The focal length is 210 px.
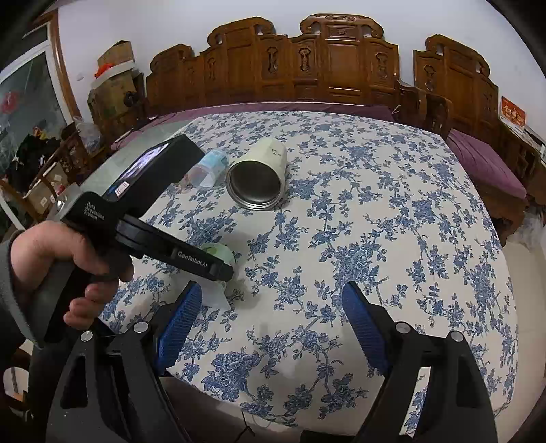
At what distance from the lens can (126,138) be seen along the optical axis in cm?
125.9

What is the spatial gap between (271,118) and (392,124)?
421 mm

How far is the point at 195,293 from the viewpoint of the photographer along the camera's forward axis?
112 mm

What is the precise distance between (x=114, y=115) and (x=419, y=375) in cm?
229.6

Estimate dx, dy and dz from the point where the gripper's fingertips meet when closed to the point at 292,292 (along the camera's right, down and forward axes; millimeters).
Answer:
(23, 39, 114)

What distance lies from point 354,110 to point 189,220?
1.073 metres

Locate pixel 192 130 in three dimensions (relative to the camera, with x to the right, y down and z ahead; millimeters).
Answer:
(-296, -373, 684)

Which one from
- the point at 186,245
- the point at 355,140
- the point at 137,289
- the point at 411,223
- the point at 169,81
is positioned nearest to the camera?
the point at 186,245

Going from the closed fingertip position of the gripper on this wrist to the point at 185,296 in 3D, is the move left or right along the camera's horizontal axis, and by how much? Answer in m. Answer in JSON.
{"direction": "left", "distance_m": 0.047}

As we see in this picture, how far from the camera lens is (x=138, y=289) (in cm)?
26.7

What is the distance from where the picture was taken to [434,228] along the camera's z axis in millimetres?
274

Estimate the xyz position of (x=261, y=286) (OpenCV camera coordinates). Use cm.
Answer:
(-1.3, 7.1, 25.5)

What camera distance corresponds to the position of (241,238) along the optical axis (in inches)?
12.25

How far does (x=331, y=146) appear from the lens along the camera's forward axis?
0.471m

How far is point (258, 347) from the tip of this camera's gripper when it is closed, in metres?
0.120

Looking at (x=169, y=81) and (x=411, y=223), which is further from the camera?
(x=169, y=81)

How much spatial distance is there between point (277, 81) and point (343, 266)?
137.0cm

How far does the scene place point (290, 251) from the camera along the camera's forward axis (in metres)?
0.283

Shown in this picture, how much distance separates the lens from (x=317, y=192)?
360mm

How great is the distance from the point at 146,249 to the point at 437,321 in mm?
313

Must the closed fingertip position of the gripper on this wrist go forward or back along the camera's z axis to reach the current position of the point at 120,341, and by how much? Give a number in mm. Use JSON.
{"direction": "back", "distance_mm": 67}

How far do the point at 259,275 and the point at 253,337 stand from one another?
8.2cm

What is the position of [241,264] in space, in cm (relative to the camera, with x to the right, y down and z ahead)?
(-4.1, 4.8, 28.0)

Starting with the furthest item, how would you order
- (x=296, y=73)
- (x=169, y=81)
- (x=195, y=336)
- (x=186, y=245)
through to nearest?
(x=169, y=81)
(x=296, y=73)
(x=195, y=336)
(x=186, y=245)

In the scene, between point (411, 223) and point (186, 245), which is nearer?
point (186, 245)

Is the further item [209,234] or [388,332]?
[209,234]

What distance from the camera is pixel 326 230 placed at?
302 millimetres
